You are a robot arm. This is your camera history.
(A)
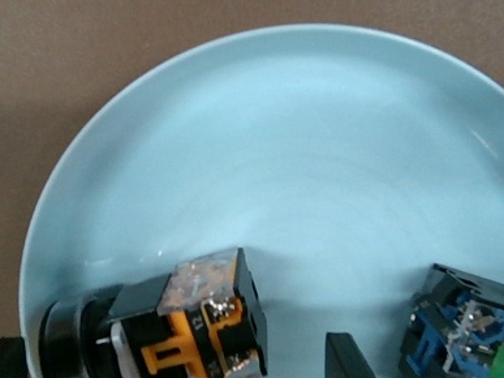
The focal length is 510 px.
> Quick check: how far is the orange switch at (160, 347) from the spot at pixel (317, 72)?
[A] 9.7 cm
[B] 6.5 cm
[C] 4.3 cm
A
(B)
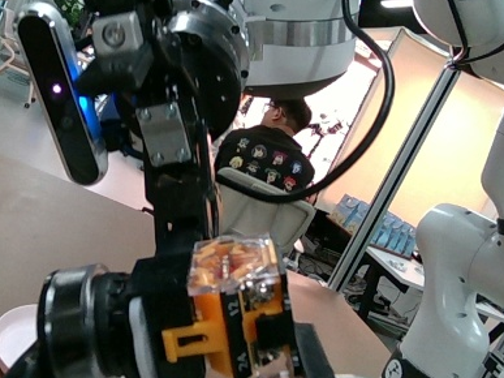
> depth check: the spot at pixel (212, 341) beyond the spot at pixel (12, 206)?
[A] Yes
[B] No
B
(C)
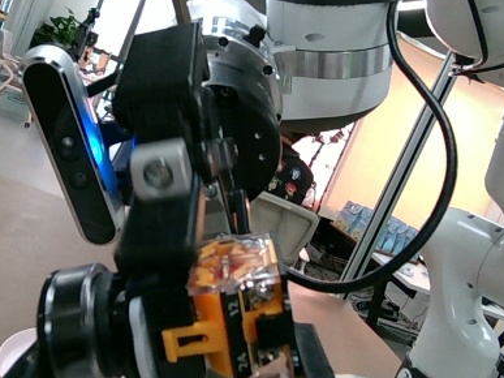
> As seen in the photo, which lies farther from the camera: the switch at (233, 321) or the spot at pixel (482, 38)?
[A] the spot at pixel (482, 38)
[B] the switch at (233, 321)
A
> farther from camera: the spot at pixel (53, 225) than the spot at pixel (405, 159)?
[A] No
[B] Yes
A
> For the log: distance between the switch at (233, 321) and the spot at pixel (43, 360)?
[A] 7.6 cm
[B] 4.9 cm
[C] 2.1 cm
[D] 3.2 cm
B
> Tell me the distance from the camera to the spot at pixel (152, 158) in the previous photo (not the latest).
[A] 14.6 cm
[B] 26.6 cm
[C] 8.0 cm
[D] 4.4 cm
B
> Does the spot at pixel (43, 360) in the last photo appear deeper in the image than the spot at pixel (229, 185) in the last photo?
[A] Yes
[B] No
B
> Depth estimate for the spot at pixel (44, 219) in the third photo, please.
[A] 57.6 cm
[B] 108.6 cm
B
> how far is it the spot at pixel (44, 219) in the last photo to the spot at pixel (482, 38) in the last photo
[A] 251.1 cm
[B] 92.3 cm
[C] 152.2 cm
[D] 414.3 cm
B
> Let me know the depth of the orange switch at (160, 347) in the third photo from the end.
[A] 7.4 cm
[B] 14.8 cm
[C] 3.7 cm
B
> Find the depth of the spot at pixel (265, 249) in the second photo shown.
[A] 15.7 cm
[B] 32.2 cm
A
